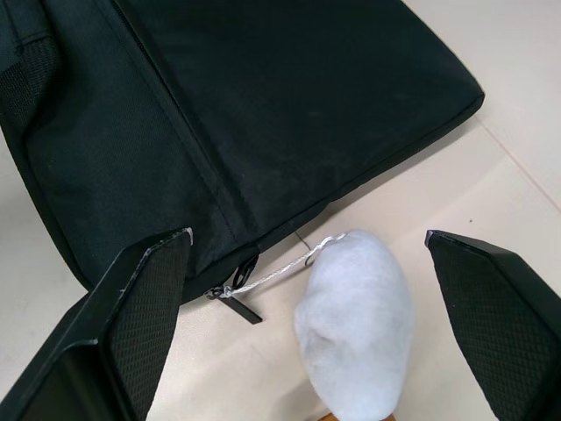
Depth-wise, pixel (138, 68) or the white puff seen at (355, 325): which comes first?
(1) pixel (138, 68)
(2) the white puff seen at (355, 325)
(2) the white puff seen at (355, 325)
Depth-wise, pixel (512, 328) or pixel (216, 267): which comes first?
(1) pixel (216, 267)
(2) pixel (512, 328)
(2) pixel (512, 328)
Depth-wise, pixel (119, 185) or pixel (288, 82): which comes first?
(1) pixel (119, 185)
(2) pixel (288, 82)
(1) pixel (119, 185)
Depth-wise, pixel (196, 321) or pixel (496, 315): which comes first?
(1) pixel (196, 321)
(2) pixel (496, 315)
(2) pixel (496, 315)
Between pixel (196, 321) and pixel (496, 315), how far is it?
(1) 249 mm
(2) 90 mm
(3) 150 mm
(3) 150 mm
